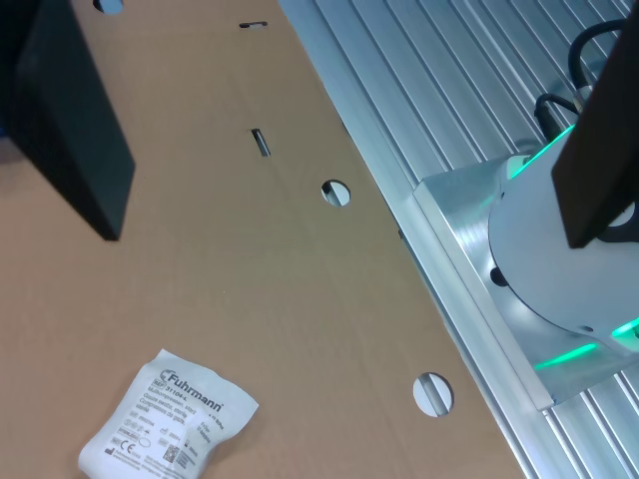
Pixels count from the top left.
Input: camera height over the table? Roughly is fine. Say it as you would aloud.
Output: fifteen inches
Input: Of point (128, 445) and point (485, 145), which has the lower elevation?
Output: point (485, 145)
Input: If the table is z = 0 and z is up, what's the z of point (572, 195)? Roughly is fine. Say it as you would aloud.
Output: twelve inches
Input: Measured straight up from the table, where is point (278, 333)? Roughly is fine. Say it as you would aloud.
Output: zero inches
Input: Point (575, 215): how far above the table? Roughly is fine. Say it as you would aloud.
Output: twelve inches
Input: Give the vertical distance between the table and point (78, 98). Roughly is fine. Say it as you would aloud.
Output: twelve inches
